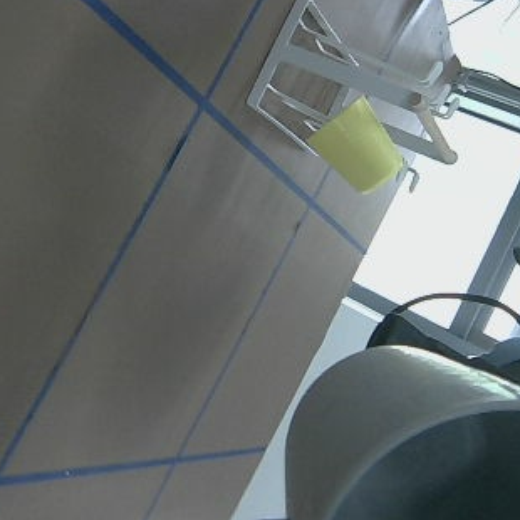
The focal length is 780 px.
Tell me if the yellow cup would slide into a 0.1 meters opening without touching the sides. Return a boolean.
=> True
